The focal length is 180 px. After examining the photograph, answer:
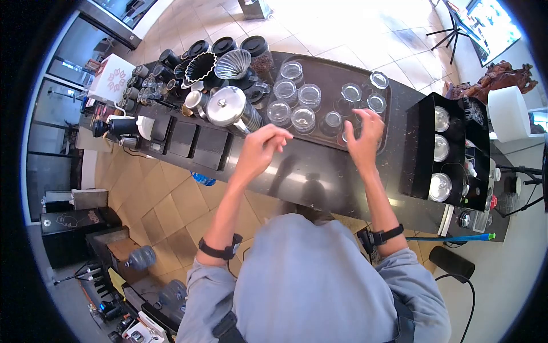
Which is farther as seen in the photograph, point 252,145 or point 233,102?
point 233,102

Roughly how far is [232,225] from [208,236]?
0.061 metres

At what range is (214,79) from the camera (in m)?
0.569

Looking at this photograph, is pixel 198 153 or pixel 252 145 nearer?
pixel 252 145

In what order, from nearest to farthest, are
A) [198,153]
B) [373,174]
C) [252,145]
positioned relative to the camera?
[252,145]
[373,174]
[198,153]

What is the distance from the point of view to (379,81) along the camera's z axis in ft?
1.586

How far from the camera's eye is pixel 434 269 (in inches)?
48.76

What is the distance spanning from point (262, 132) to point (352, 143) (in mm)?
212

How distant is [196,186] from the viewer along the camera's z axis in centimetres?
164.4

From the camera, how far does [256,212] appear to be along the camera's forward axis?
149.9 centimetres

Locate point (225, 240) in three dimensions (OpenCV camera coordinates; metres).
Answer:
(-0.136, 0.144, 0.343)

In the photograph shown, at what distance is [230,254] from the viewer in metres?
0.367

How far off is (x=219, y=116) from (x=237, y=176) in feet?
0.676

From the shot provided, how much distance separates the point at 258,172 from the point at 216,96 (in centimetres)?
26.8

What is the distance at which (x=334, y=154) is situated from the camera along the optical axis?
0.812m

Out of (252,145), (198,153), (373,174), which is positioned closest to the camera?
(252,145)

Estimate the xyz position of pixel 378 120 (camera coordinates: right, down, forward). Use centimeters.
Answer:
(21.9, -13.1, 38.0)

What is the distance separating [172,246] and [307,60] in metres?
2.394

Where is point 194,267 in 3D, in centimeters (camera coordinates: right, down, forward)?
(-20.3, 20.2, 29.9)

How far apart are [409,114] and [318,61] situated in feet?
1.475

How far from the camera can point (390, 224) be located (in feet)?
1.239

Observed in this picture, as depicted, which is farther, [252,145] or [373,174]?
[373,174]

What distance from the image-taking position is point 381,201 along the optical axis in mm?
387
